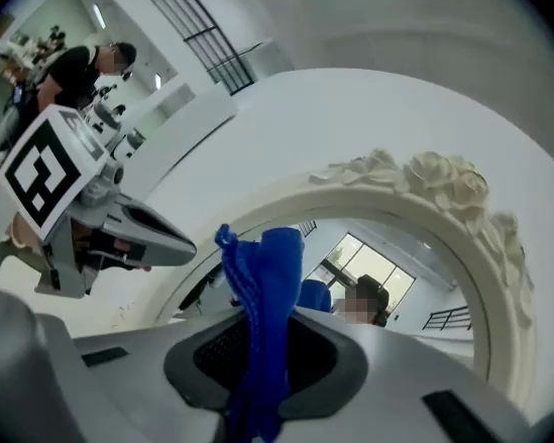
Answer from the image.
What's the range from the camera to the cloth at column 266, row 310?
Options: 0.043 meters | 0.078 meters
0.078 meters
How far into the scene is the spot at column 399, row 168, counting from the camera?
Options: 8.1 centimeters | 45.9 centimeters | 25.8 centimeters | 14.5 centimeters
14.5 centimeters
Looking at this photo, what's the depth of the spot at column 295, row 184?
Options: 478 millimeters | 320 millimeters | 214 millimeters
214 millimeters
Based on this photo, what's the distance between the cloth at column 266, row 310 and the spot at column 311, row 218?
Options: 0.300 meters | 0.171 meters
0.171 meters
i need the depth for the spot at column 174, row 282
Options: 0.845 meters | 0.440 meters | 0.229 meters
0.229 meters
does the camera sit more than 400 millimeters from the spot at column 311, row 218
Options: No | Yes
No
